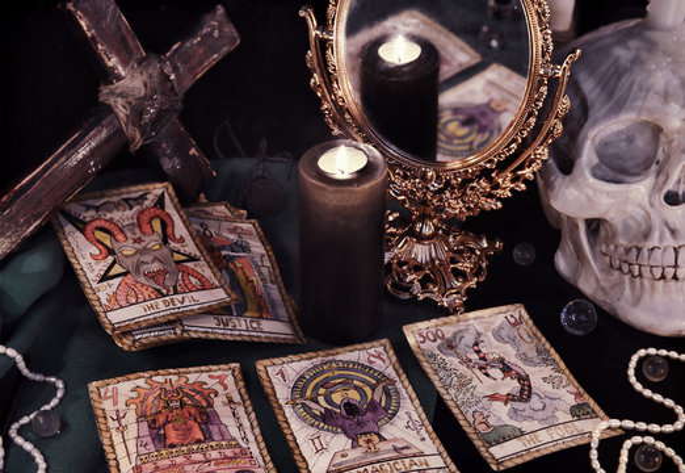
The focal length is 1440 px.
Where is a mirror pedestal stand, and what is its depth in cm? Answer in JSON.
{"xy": [435, 259], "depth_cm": 88.8}
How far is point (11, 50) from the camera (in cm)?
96.8
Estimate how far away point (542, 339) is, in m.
0.853
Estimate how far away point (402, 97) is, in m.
0.837
